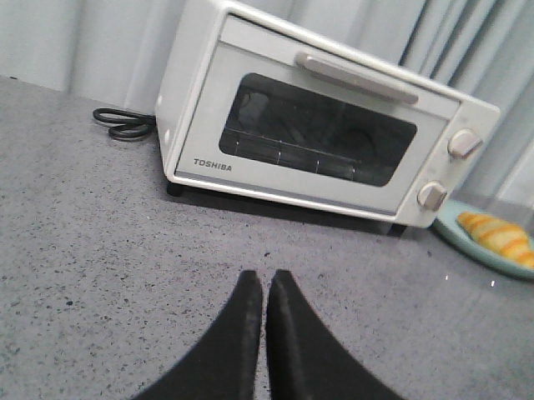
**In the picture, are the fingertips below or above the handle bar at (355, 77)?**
below

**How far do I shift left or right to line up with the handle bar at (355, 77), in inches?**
right by 3.4in

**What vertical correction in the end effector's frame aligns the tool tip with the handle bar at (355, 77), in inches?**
up by 1.2in

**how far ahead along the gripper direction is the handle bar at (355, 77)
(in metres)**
roughly 0.299m

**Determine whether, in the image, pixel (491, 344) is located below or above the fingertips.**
below

